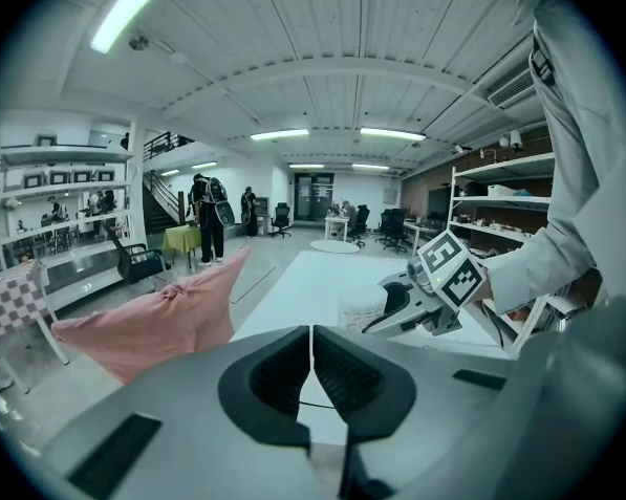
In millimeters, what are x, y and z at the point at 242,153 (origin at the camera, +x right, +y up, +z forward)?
(-2190, 3026, 4281)

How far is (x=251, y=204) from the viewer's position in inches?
180.78

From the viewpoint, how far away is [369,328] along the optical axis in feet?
0.702

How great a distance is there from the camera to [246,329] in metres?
0.323

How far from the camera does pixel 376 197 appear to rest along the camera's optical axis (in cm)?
524.2

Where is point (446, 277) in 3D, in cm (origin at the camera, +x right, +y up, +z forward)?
(16.2, -3.4, 16.0)

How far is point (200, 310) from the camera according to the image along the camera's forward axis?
349 millimetres

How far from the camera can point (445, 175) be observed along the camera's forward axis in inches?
133.61

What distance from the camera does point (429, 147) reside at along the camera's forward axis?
326.7 cm

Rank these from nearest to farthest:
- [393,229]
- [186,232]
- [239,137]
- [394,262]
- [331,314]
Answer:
[331,314] < [394,262] < [186,232] < [239,137] < [393,229]

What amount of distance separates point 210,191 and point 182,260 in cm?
156.6

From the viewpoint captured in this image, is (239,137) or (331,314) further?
(239,137)

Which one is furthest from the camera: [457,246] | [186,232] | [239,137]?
[239,137]

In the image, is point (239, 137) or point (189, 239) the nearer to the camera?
point (189, 239)

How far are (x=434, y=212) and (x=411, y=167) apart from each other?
2.334 metres

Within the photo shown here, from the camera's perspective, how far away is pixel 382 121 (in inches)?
104.93

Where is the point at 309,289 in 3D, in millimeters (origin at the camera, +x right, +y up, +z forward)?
(-10, -132, 519)

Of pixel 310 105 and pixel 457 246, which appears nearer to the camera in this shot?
pixel 457 246

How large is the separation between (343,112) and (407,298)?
3.665 metres

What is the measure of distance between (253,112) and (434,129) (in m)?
3.908

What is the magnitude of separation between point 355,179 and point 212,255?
16.009 ft

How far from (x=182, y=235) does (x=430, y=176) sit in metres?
6.490

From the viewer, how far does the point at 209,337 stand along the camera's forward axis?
1.275ft
